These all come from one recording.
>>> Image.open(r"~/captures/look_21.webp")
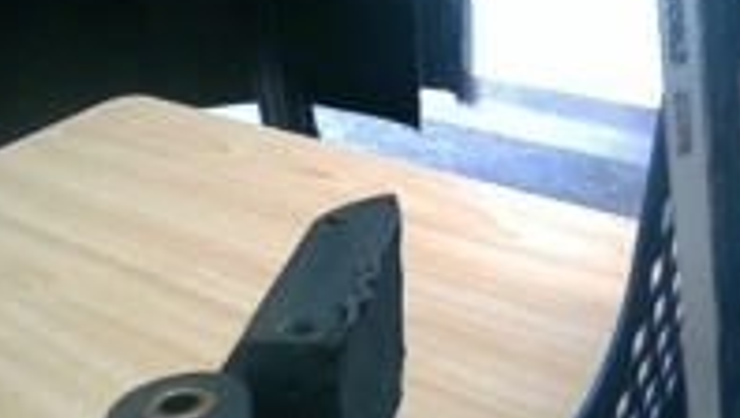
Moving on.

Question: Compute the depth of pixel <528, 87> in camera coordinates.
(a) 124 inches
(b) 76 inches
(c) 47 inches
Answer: (b)

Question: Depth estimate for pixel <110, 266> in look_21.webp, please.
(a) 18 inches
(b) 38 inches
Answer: (a)

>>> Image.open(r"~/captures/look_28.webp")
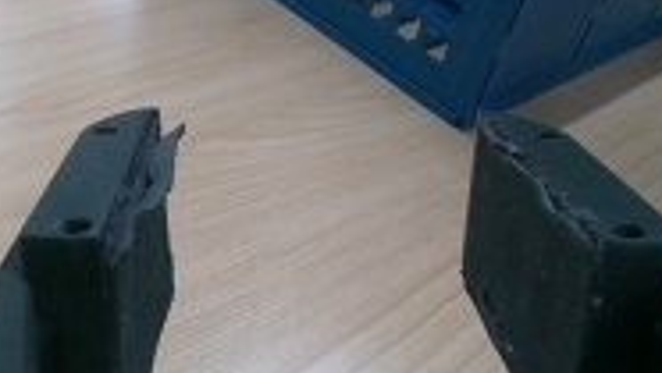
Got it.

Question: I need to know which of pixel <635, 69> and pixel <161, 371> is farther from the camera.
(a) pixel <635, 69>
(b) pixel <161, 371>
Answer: (a)

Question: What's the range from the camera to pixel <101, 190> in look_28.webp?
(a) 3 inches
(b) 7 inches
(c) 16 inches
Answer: (a)

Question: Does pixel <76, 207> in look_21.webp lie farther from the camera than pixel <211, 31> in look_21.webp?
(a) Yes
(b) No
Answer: (b)

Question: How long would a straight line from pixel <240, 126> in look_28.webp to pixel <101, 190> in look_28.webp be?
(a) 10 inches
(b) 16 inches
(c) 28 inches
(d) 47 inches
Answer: (a)

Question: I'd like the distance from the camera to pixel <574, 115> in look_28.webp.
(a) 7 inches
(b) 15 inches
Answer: (b)

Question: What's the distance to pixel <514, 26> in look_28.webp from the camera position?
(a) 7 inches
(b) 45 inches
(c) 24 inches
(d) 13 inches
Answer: (d)

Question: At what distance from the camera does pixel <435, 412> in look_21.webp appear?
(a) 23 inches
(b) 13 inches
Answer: (b)

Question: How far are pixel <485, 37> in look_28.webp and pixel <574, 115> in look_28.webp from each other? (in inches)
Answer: 3 inches

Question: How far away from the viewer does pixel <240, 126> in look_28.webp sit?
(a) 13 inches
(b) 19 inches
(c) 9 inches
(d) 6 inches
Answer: (a)

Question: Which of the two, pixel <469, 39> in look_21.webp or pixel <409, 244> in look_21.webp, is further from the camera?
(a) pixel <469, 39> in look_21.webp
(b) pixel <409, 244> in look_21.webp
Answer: (a)

